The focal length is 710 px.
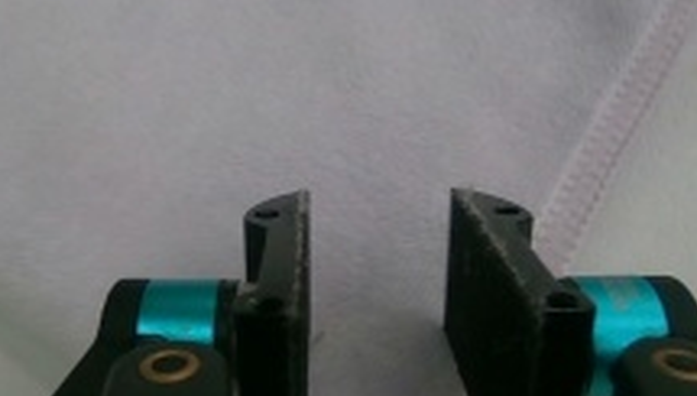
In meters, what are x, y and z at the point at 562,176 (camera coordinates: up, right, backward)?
(0.004, 0.039, -0.132)

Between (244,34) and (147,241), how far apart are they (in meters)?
0.060

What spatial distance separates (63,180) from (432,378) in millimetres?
81

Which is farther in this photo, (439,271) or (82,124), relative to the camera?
(82,124)

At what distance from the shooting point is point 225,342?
74 mm

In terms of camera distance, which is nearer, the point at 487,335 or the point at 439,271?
the point at 487,335

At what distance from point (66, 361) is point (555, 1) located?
0.422 ft

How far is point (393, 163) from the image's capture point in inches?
5.32

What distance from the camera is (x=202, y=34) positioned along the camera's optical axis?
0.533ft

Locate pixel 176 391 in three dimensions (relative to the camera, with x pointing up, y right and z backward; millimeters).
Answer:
(-17, -15, -61)

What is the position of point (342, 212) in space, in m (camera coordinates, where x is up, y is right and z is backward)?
(-0.003, -0.001, -0.127)

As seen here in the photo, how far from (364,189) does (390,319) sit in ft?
0.110

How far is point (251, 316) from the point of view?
2.74 inches

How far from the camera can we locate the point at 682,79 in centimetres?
16.0

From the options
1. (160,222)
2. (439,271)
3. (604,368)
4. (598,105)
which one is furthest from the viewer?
(598,105)

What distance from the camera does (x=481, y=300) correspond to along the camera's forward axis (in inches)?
3.34

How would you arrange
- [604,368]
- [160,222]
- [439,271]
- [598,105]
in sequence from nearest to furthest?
[604,368] → [439,271] → [160,222] → [598,105]

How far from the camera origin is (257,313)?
0.230 ft

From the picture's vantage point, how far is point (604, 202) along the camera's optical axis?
13.8cm

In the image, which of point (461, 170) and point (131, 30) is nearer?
point (461, 170)

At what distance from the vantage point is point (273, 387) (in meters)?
0.070

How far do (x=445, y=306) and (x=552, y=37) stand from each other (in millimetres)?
83
